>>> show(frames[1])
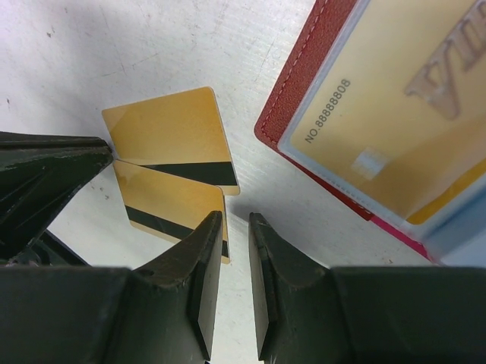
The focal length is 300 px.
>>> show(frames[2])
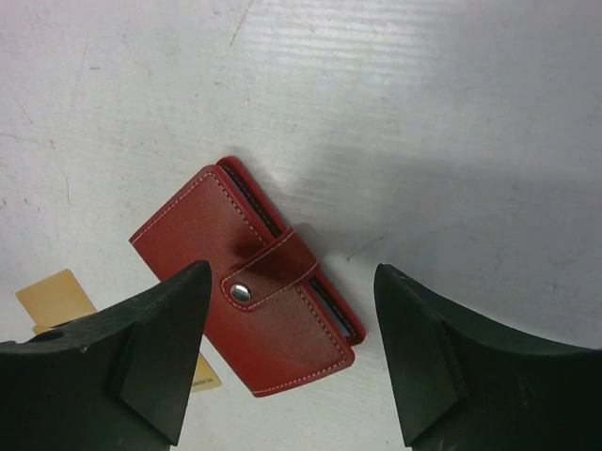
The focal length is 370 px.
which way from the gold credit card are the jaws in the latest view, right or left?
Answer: right
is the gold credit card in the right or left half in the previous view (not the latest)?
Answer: right
